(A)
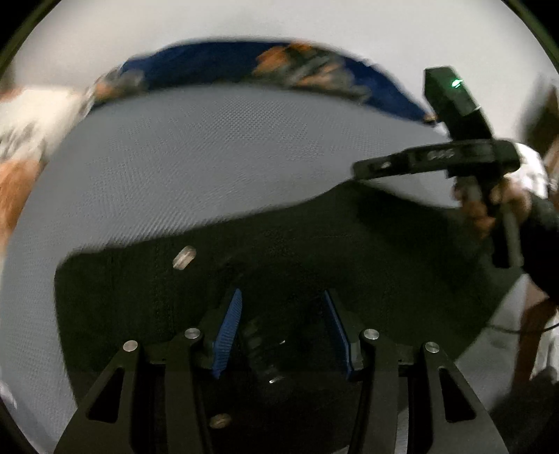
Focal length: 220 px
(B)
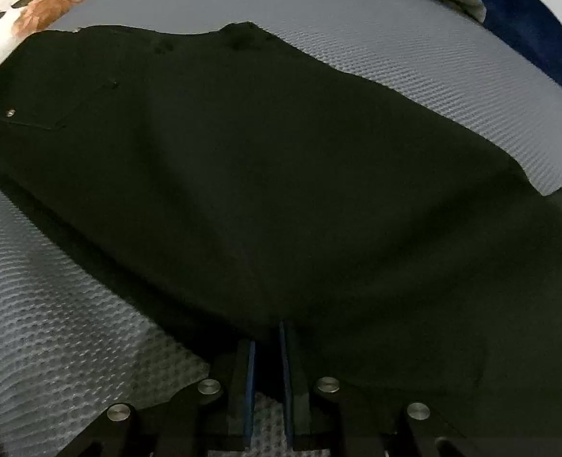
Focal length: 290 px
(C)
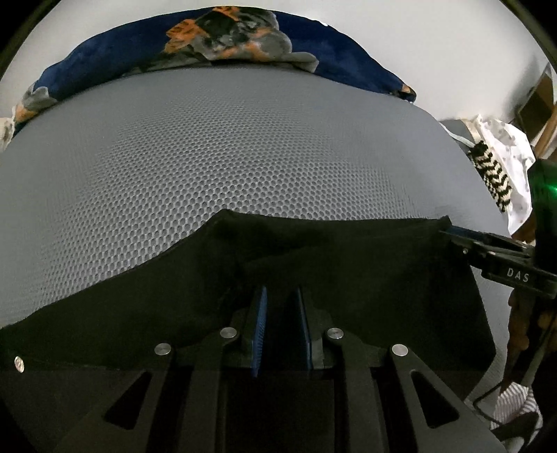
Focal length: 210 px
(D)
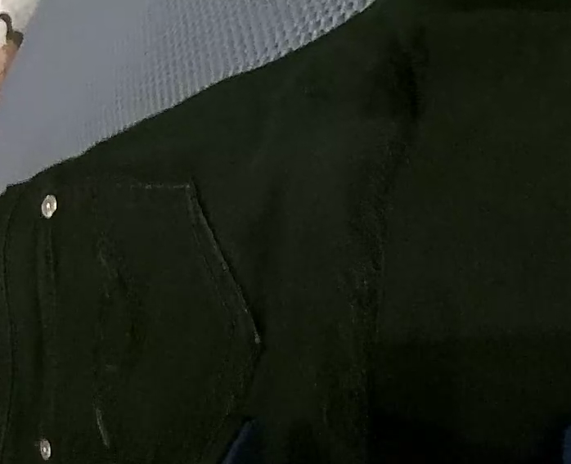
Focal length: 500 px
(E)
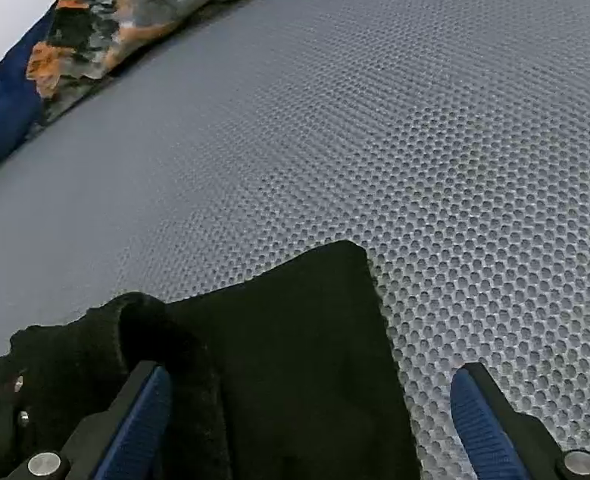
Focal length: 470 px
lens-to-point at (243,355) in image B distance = 9.3 cm
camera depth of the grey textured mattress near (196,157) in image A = 21.2 cm
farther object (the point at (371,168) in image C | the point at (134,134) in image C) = The point at (371,168) in image C
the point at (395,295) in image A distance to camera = 14.6 cm
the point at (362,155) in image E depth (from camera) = 27.0 cm
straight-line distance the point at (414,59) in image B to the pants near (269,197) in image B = 22.2 cm
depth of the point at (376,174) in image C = 21.9 cm
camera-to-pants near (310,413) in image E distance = 19.6 cm
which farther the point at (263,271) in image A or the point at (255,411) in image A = The point at (263,271) in image A
